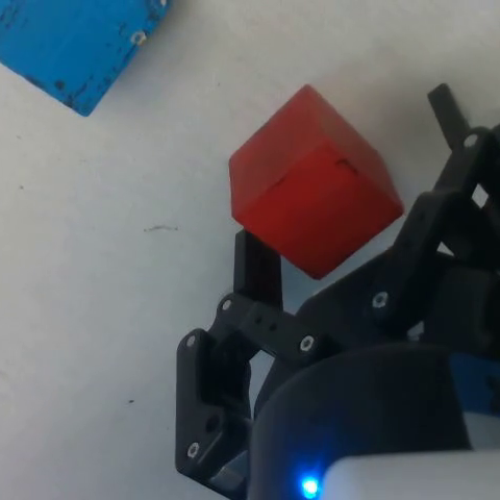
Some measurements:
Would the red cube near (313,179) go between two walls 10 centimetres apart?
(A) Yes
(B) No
(A) Yes
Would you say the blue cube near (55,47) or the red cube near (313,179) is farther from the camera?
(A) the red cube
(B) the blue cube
(A) the red cube
